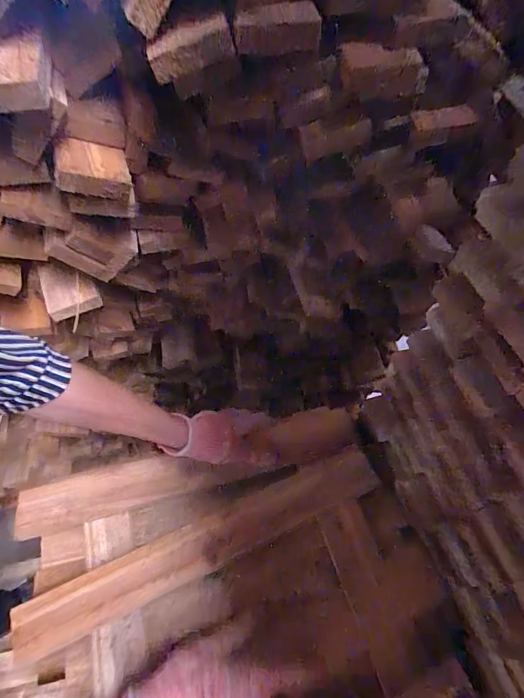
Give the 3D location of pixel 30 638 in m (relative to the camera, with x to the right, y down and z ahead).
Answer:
(-0.266, 0.333, 0.423)

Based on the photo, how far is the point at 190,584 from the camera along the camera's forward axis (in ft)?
1.55

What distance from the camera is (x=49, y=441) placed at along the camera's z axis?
35.07 inches

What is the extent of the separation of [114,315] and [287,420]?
0.32 m

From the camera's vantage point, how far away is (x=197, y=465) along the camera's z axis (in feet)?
1.76

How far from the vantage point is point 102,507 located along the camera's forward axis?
20.01 inches

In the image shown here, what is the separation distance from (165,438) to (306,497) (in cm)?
22.1

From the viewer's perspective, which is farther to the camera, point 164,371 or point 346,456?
point 164,371

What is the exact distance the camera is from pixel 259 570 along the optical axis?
0.48 m

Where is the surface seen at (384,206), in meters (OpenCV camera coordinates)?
(0.147, -0.171, 0.474)

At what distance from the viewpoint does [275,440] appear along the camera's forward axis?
0.55 m

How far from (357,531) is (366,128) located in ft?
1.55

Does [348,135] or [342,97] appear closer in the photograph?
[342,97]

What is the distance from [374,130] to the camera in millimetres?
382

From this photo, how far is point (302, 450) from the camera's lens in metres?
0.55

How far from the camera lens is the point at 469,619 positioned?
41.6 centimetres

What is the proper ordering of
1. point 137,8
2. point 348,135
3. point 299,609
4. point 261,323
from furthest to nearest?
point 261,323 → point 299,609 → point 348,135 → point 137,8

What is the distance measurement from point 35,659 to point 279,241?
1.935 ft

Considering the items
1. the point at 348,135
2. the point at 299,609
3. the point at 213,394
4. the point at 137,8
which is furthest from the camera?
the point at 213,394

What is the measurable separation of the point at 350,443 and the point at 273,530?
0.536ft

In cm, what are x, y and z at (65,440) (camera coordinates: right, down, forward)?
(-46.9, 21.8, 89.8)

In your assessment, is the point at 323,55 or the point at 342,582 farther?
the point at 342,582

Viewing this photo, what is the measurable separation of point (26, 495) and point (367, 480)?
47.1 cm
